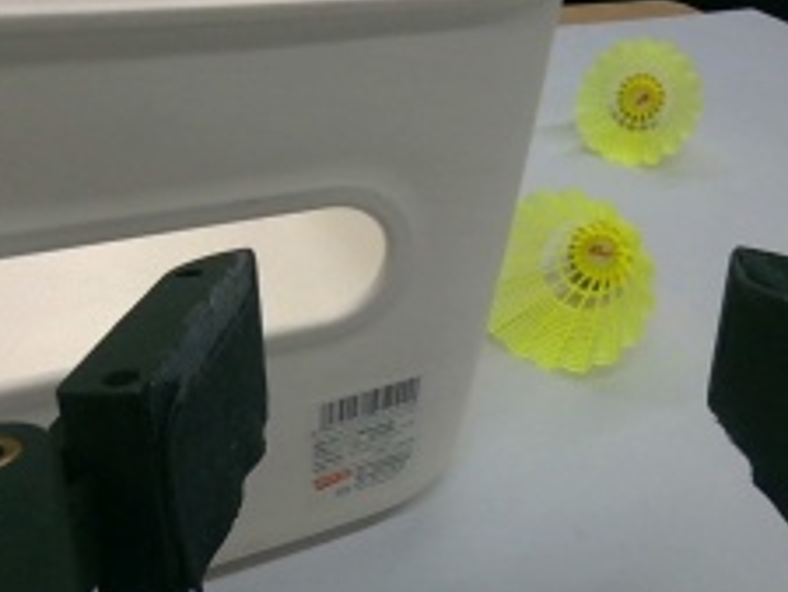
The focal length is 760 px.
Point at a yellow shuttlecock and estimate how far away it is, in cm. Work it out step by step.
Pixel: (642, 85)
Edges: (576, 103), (698, 103)
Size in pixels = 698 − 576 = 122 px
True size ≈ 6.5 cm
Depth = focal length × true size / size in pixels = 760 × 6.5 / 122 = 40.5 cm
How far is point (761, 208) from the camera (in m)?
0.401
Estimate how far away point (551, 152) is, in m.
0.422
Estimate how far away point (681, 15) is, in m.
0.670
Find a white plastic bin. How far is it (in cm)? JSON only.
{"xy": [253, 85], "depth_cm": 11.2}
